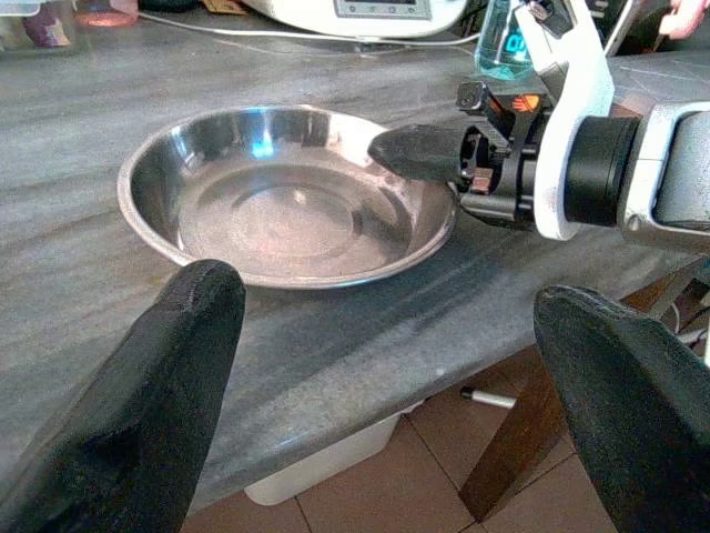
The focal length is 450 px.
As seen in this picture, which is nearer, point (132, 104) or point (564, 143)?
point (564, 143)

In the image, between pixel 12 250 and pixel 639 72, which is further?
pixel 639 72

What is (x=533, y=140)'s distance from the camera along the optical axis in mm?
194

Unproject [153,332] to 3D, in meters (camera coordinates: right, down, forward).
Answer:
(-0.032, 0.010, 0.070)

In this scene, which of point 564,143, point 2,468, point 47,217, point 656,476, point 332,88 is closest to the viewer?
point 656,476

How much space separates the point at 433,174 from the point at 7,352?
19.2cm

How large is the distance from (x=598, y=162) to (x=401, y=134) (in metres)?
0.102

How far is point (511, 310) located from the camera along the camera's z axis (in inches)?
7.77

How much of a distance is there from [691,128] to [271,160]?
0.666ft

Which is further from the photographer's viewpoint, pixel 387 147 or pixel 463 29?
pixel 463 29

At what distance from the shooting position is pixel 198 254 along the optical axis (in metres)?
0.207

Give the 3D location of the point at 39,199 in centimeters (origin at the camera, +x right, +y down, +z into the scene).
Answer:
(-16.1, -3.3, 22.6)

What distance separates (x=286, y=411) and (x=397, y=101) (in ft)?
1.001

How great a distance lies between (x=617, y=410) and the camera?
73mm

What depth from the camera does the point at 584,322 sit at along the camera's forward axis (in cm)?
8.5

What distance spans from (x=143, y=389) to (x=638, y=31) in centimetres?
81.3

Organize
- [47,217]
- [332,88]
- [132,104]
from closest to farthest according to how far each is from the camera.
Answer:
1. [47,217]
2. [132,104]
3. [332,88]

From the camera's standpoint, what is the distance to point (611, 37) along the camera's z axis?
0.647 metres

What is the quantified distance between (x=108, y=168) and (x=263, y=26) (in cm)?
34.5

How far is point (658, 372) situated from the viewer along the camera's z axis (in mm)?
67

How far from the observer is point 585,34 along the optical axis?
0.664 feet

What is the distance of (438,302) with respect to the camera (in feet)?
0.651

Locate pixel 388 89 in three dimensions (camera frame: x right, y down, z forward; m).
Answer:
(0.027, -0.159, 0.407)
